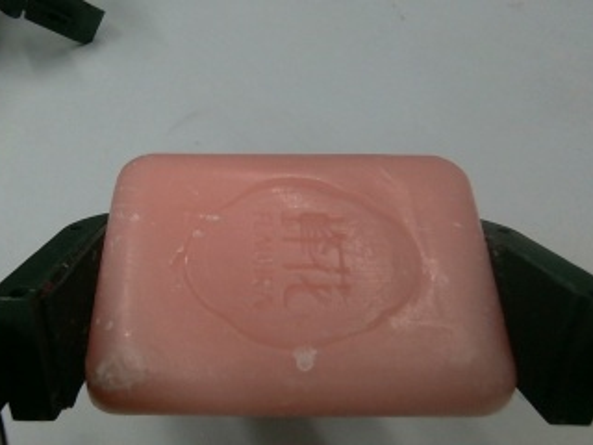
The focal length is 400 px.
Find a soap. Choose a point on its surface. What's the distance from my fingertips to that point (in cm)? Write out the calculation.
Where the fingertips would meet: at (281, 245), depth: about 11.2 cm
Soap: at (297, 299), depth: about 7.2 cm
Forward = object depth - fingertip depth = 7.2 - 11.2 = -4.0 cm
Right of the fingertips: about 0.0 cm
Down from the fingertips: about 0.7 cm
Distance = sqrt(forward^2 + right^2 + down^2) = sqrt((-4.0)^2 + 0.0^2 + 0.7^2) = 4.1 cm
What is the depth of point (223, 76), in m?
0.231
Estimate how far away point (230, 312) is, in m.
0.071
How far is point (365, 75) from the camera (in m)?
0.223
